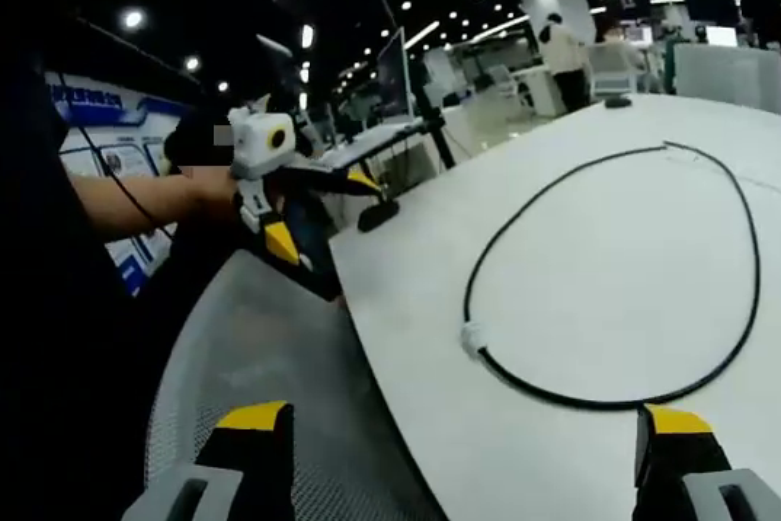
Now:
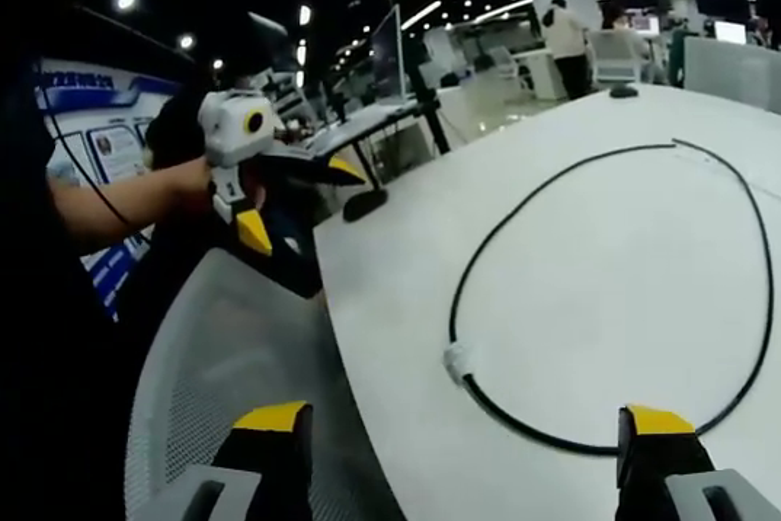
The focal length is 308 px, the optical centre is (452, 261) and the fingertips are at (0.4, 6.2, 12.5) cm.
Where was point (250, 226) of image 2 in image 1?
[277, 237]
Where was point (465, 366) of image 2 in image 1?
[479, 342]
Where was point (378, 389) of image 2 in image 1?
[403, 383]
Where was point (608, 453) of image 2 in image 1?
[612, 408]
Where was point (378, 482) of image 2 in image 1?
[406, 467]
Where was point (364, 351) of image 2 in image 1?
[385, 344]
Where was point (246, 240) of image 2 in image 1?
[273, 250]
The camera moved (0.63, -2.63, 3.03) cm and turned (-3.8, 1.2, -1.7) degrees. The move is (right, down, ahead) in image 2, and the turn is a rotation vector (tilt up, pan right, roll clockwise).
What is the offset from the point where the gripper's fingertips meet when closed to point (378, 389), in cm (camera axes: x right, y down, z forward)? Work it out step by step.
In image 1: (403, 383)
Lens distortion: too large to triangulate
Depth: about 25.9 cm
Right of the camera: about -6.7 cm
Down from the camera: about 11.6 cm
Offset = (right, down, depth) - fingertips = (-6.7, 11.6, 25.9) - (0.4, 6.2, 12.5) = (-7.1, 5.4, 13.4) cm
Between the fingers? no
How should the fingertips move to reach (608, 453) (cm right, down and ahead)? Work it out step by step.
In image 1: (612, 408)
Lens distortion: too large to triangulate
Depth: about 15.4 cm
Right of the camera: about 10.2 cm
Down from the camera: about 12.5 cm
Offset = (right, down, depth) - fingertips = (10.2, 12.5, 15.4) - (0.4, 6.2, 12.5) = (9.8, 6.3, 2.9) cm
Between the fingers? no
